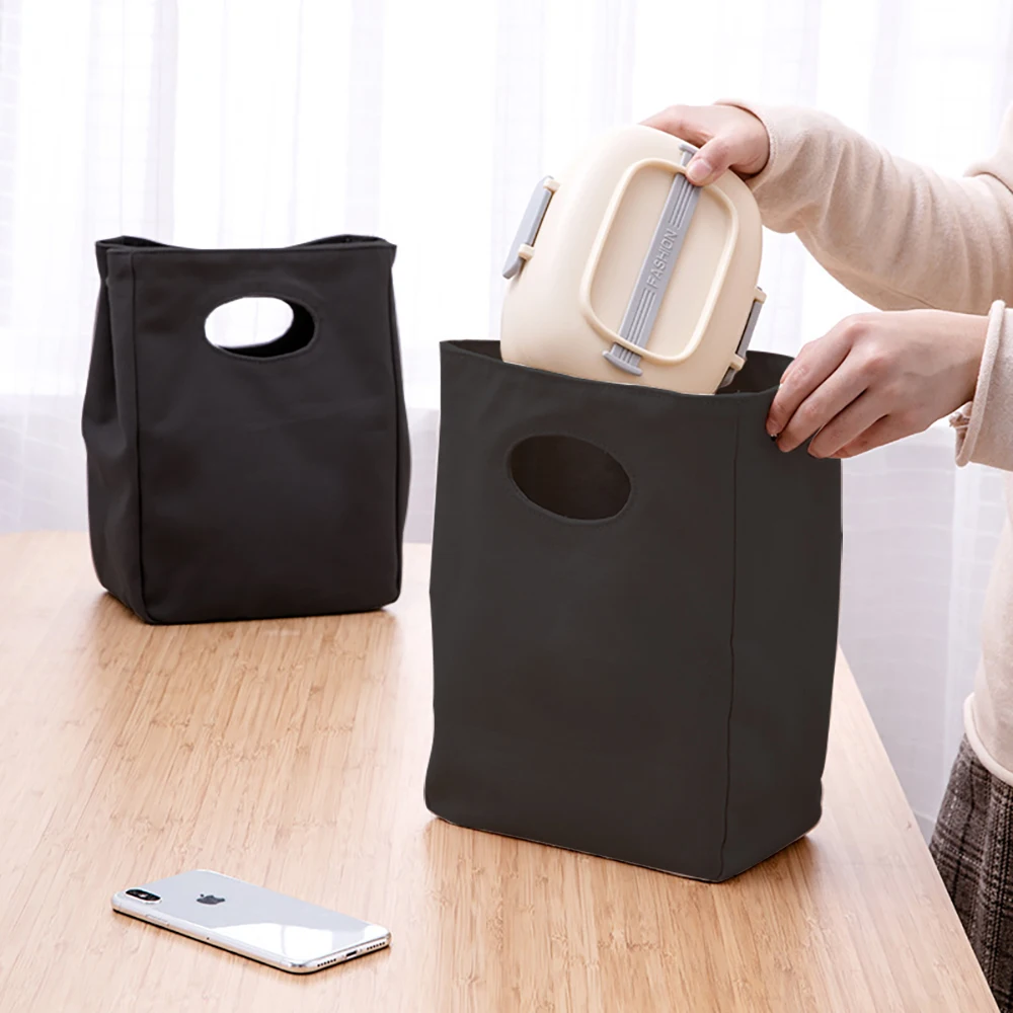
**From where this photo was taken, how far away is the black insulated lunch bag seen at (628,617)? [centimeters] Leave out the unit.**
109.9

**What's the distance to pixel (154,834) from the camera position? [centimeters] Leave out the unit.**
115.1

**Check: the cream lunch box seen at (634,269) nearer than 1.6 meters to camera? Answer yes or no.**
yes

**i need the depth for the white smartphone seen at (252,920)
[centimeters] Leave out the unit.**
105.3

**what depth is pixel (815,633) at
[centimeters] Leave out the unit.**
114.7

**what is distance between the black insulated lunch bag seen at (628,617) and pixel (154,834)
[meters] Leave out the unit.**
0.291

